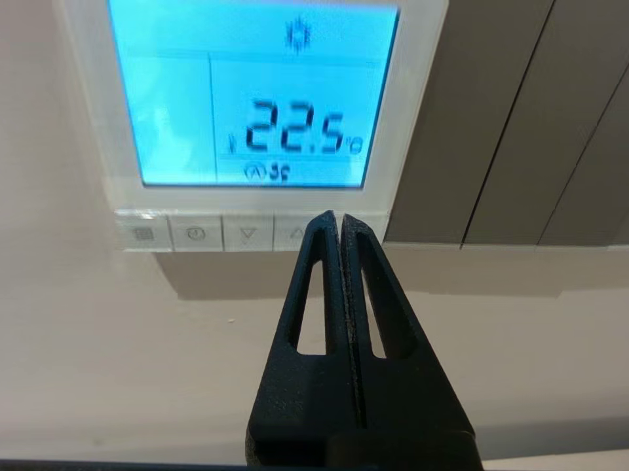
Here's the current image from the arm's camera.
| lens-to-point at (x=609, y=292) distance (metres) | 0.213 |
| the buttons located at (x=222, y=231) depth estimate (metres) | 0.135 |
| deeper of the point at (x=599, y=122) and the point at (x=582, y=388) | point at (x=582, y=388) |
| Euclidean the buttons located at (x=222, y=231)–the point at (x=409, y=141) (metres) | 0.063 |
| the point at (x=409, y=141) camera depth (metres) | 0.121 |
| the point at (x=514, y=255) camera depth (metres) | 0.186 |
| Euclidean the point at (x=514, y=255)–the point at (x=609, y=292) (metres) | 0.068 |
